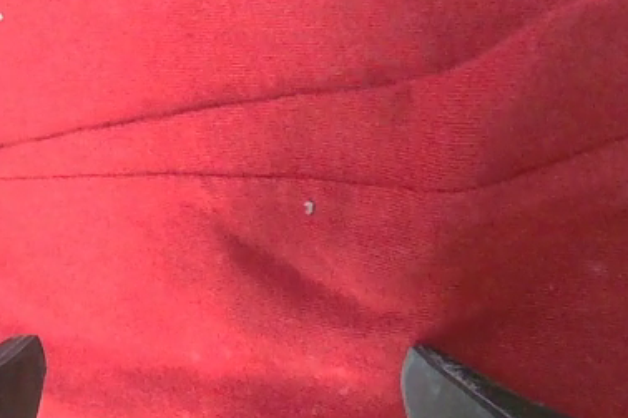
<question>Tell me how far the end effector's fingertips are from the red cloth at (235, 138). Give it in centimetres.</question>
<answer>Approximately 5.4 centimetres.</answer>
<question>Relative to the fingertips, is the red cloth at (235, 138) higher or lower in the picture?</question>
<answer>Higher.</answer>
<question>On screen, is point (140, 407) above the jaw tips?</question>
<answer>No.</answer>
